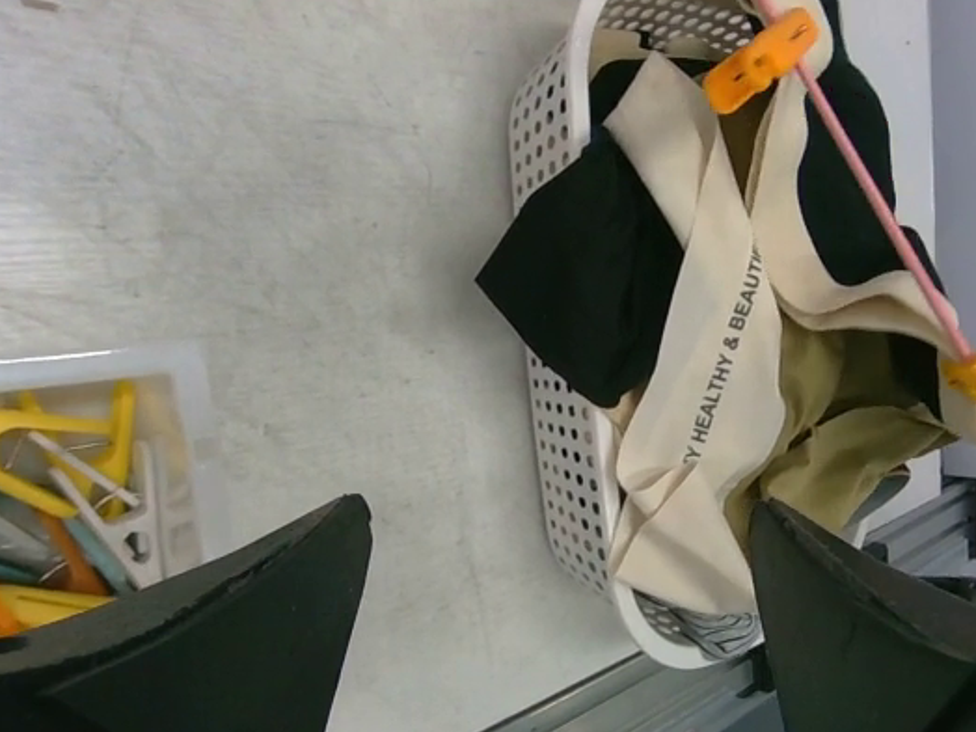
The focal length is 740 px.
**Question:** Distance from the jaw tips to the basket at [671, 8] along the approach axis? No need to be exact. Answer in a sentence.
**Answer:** The basket at [671, 8] is 32cm ahead.

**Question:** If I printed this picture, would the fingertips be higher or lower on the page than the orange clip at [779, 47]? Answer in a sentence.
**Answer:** In the picture, the fingertips appear lower than the orange clip at [779, 47].

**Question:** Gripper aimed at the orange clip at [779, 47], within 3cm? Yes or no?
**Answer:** no

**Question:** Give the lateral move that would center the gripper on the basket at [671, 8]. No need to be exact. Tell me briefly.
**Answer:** Estimate: 4cm to the right.

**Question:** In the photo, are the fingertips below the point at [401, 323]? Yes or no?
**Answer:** Yes.

